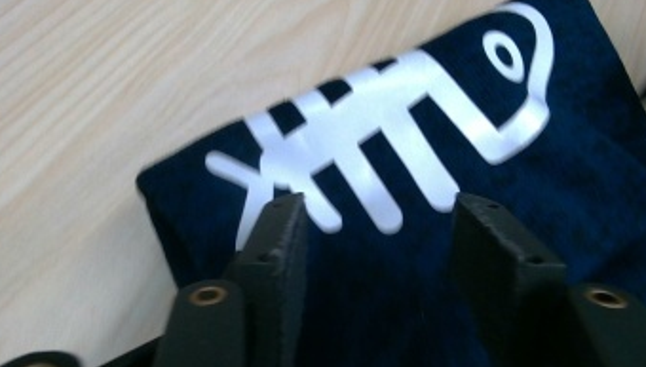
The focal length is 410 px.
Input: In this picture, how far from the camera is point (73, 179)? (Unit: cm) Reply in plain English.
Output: In this image, the depth of point (73, 179) is roughly 16.6 cm.
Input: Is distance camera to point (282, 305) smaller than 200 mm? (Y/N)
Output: Y
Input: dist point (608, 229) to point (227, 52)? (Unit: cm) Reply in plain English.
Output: As the crow flies, point (608, 229) to point (227, 52) is 17.5 cm.
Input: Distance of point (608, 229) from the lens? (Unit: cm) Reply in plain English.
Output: The range from the camera to point (608, 229) is 13.4 cm.
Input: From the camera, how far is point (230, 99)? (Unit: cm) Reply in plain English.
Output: The distance from the camera to point (230, 99) is 19.0 cm.
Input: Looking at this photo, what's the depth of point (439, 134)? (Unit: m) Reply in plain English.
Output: Seen from the camera, point (439, 134) lies at a depth of 0.143 m.
